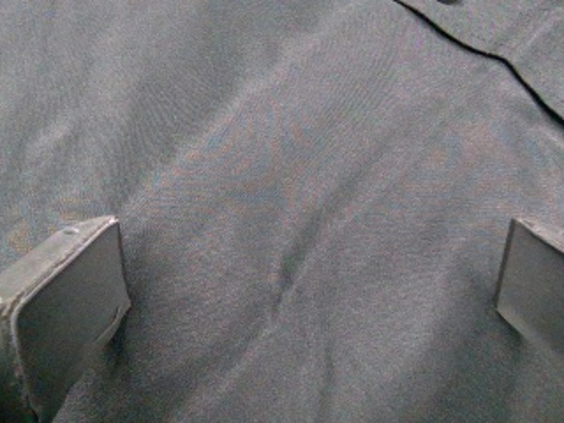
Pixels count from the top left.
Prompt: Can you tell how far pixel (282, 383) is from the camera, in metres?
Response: 0.089 metres or so.

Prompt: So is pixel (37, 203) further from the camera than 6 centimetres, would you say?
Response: Yep

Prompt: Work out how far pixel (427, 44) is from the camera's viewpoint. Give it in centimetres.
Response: It's roughly 12.6 centimetres from the lens.

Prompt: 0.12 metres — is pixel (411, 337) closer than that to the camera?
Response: Yep

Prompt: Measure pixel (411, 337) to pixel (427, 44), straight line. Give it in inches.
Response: The distance is about 3.7 inches.

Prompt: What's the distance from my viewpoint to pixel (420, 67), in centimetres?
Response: About 12.2 centimetres.

